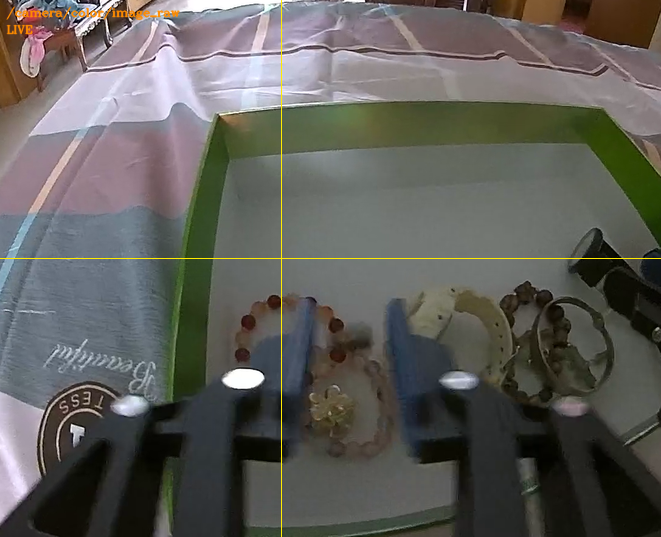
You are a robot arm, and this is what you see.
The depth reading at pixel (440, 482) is 0.15 m.
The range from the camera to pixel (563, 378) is 0.17 m.
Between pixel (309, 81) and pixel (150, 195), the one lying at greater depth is pixel (309, 81).
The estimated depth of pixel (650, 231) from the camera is 0.18 m.
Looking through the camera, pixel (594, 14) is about 2.03 m away.
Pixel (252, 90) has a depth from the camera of 0.34 m.
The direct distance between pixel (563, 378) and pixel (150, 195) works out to 0.30 m.
